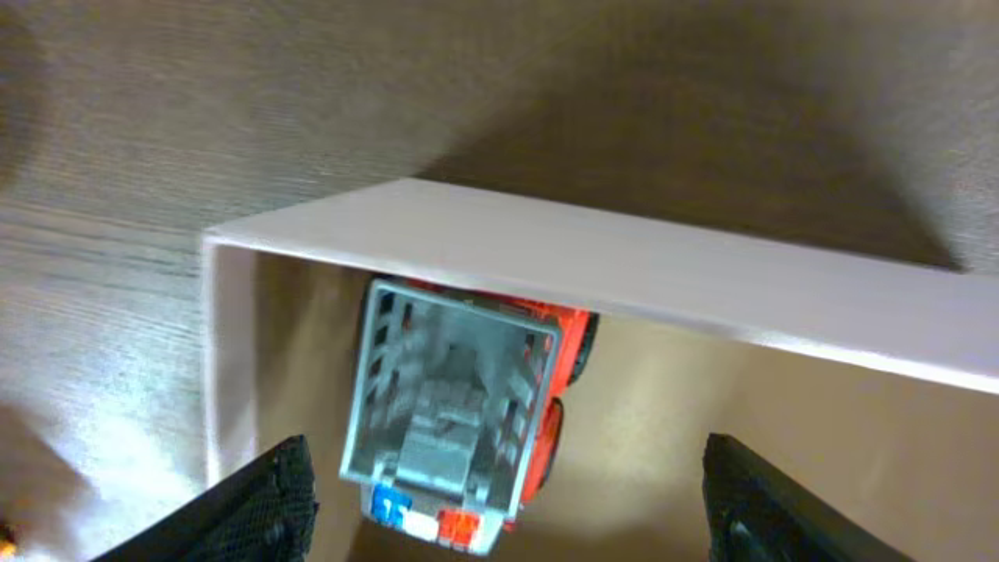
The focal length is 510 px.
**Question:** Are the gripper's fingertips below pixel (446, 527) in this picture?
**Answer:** No.

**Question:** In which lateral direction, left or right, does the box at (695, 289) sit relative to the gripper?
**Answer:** Horizontally, the box is offset from the gripper to the right.

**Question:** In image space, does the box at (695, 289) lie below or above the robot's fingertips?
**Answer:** In the picture, the box at (695, 289) is above the robot's fingertips.

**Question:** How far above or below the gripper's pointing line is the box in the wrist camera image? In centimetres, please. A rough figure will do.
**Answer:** In the gripper frame, the vertical correction needed to align with the box is 3 cm up.

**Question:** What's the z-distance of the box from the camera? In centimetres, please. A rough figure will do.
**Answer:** From the lens, the box is about 9 cm away.

